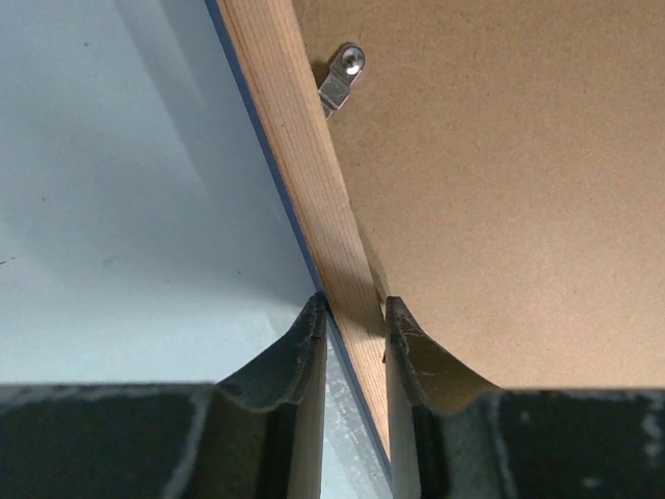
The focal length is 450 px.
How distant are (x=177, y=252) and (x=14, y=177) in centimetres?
4.1

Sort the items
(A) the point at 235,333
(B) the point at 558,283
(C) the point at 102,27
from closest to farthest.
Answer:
1. (C) the point at 102,27
2. (A) the point at 235,333
3. (B) the point at 558,283

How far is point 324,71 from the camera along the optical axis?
0.115m

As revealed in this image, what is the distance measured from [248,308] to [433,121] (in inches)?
3.19

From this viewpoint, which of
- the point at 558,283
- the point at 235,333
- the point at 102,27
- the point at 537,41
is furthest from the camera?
the point at 558,283

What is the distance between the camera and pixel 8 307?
0.120 metres

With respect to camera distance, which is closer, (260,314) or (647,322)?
(260,314)

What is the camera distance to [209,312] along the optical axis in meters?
0.142

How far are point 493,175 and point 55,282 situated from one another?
128 millimetres

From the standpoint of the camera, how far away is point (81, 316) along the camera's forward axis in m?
0.128

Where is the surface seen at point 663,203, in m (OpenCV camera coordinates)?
(0.135, -0.019, 0.171)

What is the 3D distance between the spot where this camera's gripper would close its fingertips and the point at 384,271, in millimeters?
15

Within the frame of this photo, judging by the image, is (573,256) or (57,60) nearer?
(57,60)

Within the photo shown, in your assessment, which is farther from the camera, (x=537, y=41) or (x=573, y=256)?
(x=573, y=256)

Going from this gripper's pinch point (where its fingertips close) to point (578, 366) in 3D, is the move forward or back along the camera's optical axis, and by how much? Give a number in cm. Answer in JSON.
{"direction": "forward", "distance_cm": 5.7}

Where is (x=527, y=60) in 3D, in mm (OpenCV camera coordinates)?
(56, -54, 124)

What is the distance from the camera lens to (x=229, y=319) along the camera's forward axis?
0.145 metres

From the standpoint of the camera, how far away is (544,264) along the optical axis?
163mm

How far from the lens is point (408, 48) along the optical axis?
0.117 meters

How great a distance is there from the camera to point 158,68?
107mm

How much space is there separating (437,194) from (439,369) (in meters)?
0.068

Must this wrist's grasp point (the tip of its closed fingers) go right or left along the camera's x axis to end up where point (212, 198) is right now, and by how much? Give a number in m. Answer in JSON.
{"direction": "left", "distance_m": 0.042}

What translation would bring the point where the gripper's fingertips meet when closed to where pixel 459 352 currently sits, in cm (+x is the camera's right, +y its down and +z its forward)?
(4.2, 2.2, 2.6)

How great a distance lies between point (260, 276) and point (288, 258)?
1.0 centimetres

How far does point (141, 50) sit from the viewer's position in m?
0.105

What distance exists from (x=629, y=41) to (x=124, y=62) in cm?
14.4

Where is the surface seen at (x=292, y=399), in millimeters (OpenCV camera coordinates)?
(-6, 23, 69)
